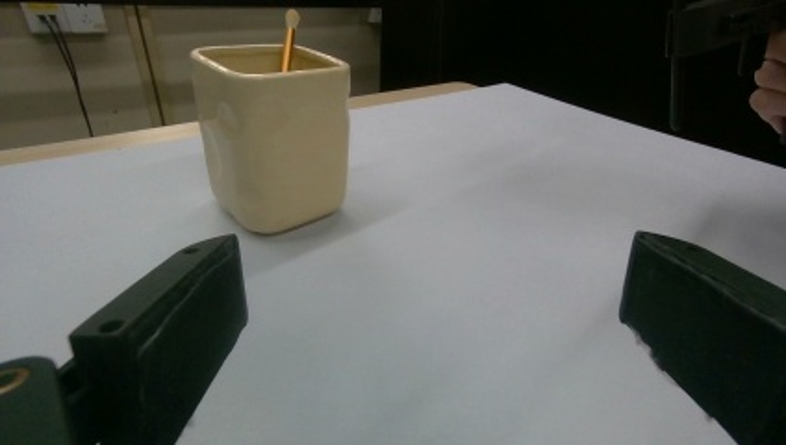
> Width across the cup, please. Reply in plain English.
Side to side, the width of the cup is about 9.6 cm.
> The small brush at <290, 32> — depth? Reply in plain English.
The range from the camera to the small brush at <290, 32> is 29.1 cm.
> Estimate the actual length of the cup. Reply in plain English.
Measured end to end, the cup is approximately 13.7 cm.
